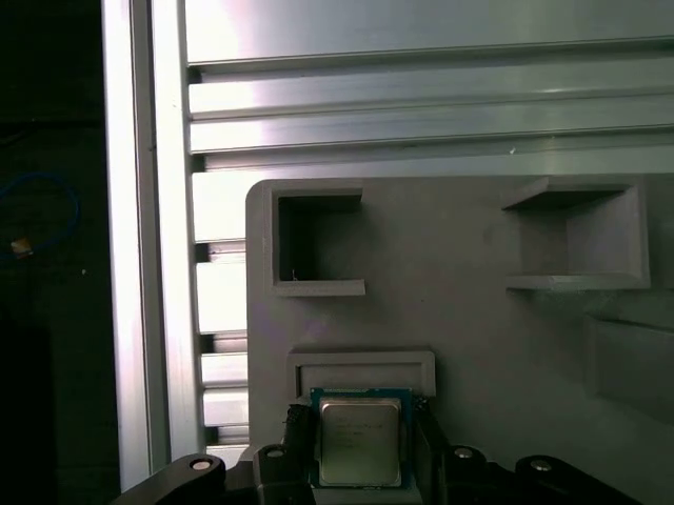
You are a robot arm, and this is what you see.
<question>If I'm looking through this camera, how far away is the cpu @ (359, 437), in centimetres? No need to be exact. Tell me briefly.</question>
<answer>In camera coordinates, the cpu @ (359, 437) has a depth of 15cm.</answer>
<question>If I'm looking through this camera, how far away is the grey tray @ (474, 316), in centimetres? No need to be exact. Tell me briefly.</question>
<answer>In camera coordinates, the grey tray @ (474, 316) has a depth of 17cm.</answer>
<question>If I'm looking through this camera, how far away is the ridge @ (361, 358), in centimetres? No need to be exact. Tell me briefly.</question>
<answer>In camera coordinates, the ridge @ (361, 358) has a depth of 16cm.</answer>
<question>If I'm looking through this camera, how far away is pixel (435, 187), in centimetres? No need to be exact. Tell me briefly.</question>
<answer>In camera coordinates, pixel (435, 187) has a depth of 18cm.</answer>
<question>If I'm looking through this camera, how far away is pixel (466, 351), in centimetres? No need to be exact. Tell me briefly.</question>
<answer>In camera coordinates, pixel (466, 351) has a depth of 17cm.</answer>
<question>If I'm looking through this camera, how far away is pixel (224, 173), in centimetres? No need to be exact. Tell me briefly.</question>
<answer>In camera coordinates, pixel (224, 173) has a depth of 18cm.</answer>
